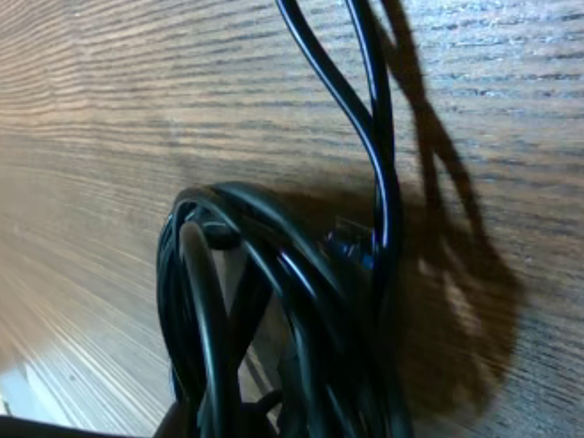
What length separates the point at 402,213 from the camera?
109 millimetres

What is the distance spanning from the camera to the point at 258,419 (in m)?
0.09

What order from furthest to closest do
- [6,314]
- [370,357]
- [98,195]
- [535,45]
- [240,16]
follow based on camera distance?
[6,314], [98,195], [240,16], [370,357], [535,45]

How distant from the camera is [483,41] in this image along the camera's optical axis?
93mm

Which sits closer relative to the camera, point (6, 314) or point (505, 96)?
point (505, 96)

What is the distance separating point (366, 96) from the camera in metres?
0.11

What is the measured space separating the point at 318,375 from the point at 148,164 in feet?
0.36

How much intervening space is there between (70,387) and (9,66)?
236mm

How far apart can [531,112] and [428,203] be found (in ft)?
0.09

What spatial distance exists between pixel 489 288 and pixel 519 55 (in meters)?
0.04

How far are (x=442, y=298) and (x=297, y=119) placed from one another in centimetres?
4.9

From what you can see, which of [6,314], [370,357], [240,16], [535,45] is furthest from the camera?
[6,314]

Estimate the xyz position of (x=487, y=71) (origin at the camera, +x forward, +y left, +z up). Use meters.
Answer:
(0.094, -0.030, 0.023)

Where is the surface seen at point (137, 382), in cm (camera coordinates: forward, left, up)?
(27.5, 7.6, -8.0)

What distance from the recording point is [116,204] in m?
0.23

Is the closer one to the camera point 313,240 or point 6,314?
point 313,240

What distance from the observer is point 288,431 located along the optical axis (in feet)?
0.40

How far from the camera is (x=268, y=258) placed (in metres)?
0.12

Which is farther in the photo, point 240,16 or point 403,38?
point 240,16

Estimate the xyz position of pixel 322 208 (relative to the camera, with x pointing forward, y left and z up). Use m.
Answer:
(0.133, -0.006, 0.002)

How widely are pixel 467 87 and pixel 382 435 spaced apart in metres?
0.07

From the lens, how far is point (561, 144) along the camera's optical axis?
0.09 meters

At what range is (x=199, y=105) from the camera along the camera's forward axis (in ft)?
0.52
